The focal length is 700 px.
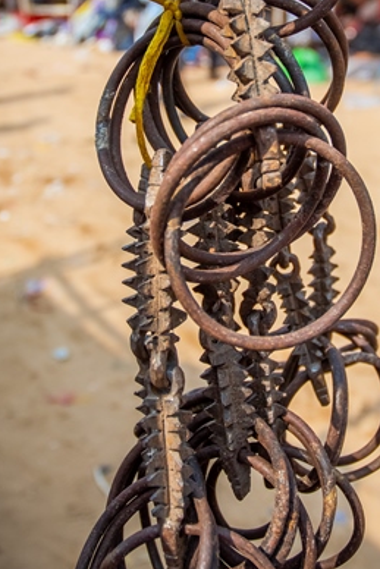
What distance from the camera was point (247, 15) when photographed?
0.70 m

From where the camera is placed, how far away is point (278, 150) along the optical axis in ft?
2.18

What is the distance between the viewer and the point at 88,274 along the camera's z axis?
3.78m

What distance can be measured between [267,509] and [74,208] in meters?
2.77

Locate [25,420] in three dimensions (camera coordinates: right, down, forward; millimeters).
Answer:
(-632, 516, 2798)

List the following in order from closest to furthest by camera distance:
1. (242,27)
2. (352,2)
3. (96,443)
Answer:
(242,27)
(96,443)
(352,2)

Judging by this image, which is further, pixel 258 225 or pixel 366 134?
pixel 366 134

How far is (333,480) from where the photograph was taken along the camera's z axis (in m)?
0.88

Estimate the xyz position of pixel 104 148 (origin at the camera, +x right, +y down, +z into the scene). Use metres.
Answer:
(-0.10, -0.16, 0.79)

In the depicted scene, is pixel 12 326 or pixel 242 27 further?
pixel 12 326

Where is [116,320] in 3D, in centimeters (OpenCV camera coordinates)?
(-35, 17, 341)

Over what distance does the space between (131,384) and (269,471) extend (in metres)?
2.13

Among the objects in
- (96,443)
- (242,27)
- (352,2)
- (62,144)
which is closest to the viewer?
(242,27)

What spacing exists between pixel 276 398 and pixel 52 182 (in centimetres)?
444

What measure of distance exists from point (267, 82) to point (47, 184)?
180 inches

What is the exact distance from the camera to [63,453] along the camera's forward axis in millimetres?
2634

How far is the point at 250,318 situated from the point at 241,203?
0.14 metres

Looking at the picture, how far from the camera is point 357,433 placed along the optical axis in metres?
2.61

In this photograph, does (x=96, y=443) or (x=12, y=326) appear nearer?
(x=96, y=443)

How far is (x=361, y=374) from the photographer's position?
2.94 metres

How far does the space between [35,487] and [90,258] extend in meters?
1.67

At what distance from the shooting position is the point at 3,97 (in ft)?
25.9

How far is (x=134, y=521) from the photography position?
2.41 meters
